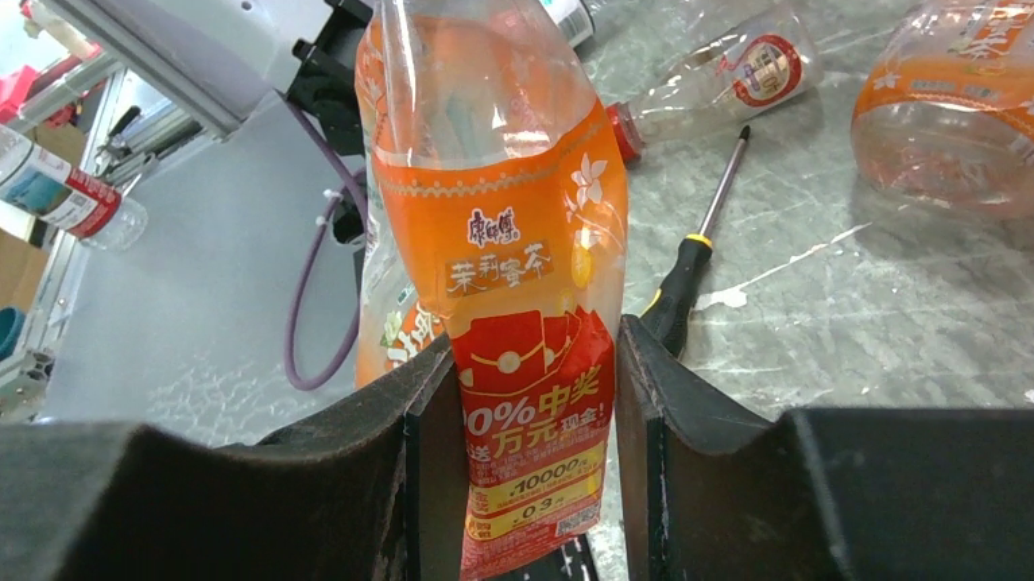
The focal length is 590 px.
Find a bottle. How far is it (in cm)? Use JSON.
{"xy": [41, 184], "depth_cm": 58.3}
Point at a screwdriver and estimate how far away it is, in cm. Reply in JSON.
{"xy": [669, 310], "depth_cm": 32.9}
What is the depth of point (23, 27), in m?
1.123
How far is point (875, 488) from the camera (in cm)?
3.1
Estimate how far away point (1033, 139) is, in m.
0.255
